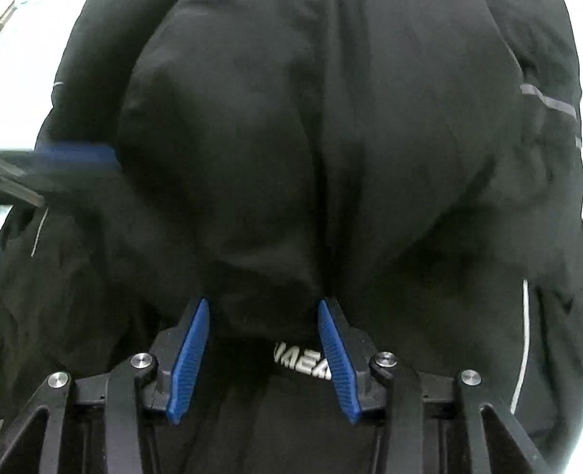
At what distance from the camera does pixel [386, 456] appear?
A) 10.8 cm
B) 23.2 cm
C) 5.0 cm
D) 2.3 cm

C

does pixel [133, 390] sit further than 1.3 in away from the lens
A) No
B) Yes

B

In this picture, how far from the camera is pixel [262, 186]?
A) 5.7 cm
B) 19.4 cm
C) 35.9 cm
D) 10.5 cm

D

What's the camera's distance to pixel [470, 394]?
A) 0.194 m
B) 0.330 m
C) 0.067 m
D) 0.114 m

C

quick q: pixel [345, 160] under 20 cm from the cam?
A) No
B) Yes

B

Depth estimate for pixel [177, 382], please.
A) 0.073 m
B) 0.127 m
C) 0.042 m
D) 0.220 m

A

